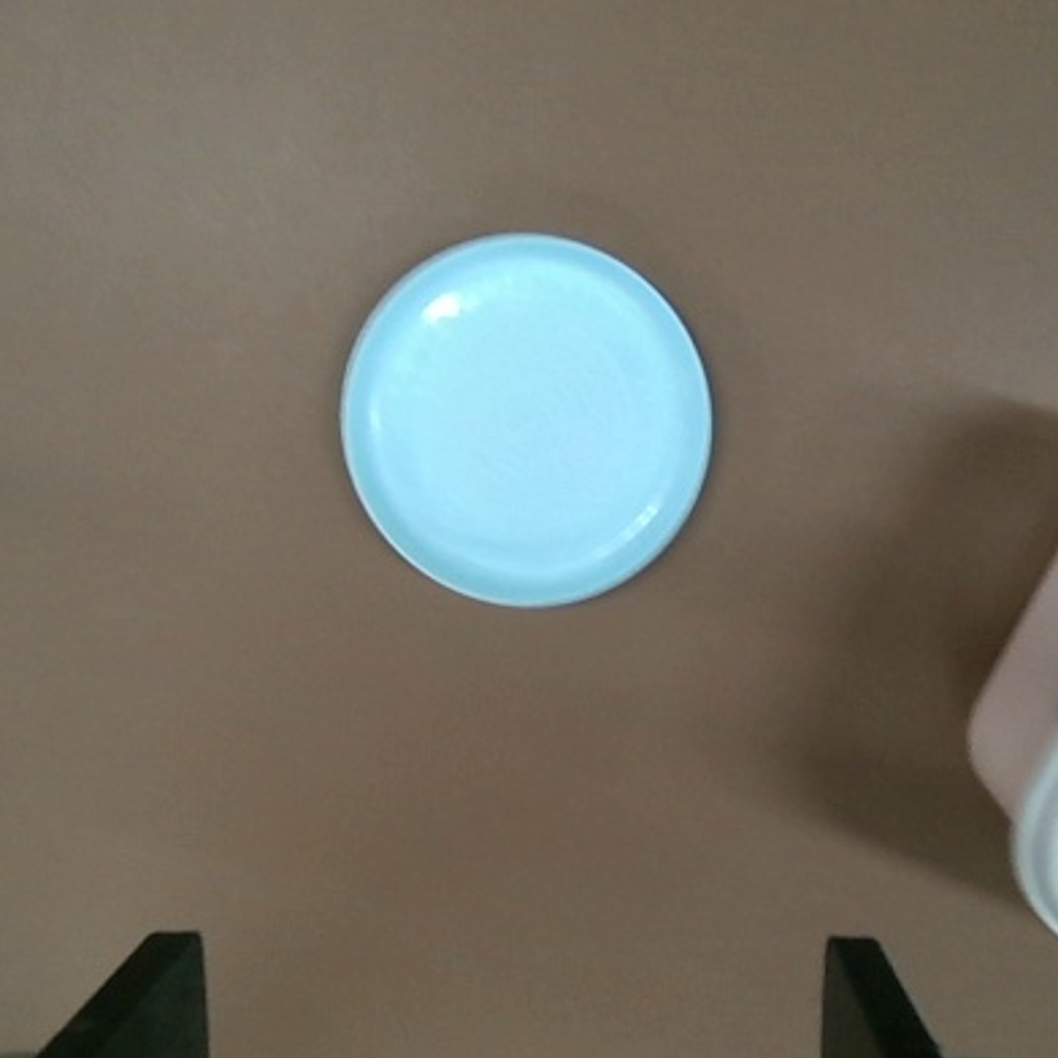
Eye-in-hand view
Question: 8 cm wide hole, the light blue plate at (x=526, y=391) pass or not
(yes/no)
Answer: No

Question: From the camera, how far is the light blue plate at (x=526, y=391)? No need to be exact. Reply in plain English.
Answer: The distance from the camera to the light blue plate at (x=526, y=391) is 54 cm.

